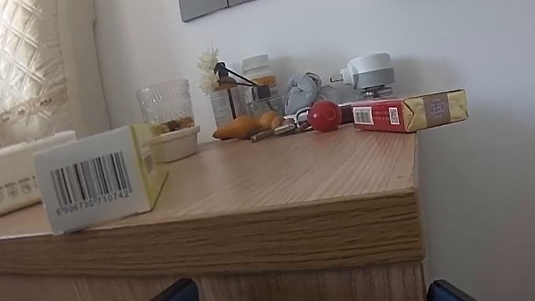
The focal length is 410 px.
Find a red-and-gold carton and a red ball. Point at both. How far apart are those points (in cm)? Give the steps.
Red-and-gold carton: pixel (412, 110), depth ≈ 24.5 cm
Red ball: pixel (326, 117), depth ≈ 36.1 cm
Offset across the image ≈ 5.1 cm
Depth offset = 36.1 − 24.5 = 11.6 cm
Straight-line distance = √(offset across the image² + depth offset²) = √(5.1² + 11.6²) = 12.7 cm
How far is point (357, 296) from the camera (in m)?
0.14
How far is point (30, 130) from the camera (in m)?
0.56
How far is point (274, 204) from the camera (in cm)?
14.0
